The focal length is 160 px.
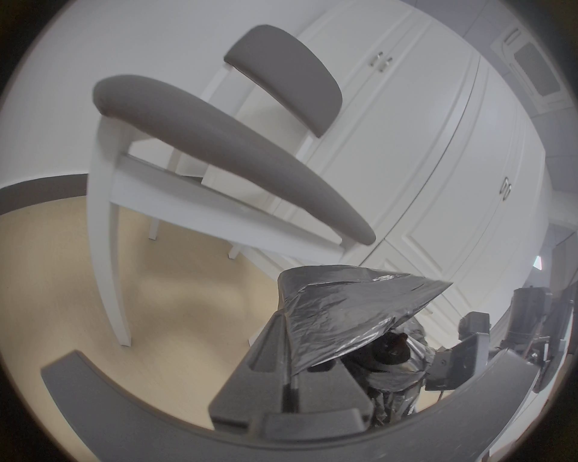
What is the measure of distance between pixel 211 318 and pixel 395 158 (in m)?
0.78

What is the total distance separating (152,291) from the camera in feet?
1.06

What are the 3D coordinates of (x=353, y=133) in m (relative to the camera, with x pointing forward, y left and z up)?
(0.413, -0.200, 0.305)

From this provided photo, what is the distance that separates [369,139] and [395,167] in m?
0.14

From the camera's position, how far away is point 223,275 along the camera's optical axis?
545 millimetres

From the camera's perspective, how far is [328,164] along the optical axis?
0.45 metres

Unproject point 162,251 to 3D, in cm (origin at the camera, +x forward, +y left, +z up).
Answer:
(44.7, 43.6, -6.8)

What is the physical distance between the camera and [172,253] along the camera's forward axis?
1.545ft

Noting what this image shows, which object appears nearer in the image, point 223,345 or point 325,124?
point 223,345

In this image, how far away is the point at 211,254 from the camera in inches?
23.45

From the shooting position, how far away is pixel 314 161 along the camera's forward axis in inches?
17.68

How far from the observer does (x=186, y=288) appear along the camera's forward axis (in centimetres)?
40.7

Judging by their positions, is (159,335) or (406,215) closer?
(159,335)

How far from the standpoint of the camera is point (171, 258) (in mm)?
451

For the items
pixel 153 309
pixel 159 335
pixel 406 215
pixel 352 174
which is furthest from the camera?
pixel 406 215

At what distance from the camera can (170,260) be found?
44.6 centimetres

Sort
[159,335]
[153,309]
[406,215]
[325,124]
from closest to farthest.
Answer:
[159,335], [153,309], [325,124], [406,215]

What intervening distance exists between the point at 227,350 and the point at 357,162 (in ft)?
2.19

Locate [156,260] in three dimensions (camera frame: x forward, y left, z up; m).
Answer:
(0.405, 0.428, -0.091)

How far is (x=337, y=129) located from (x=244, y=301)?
63.7 cm

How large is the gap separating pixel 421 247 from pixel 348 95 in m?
0.71

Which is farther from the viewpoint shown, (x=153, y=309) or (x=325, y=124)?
(x=325, y=124)

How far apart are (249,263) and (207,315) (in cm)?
26.4
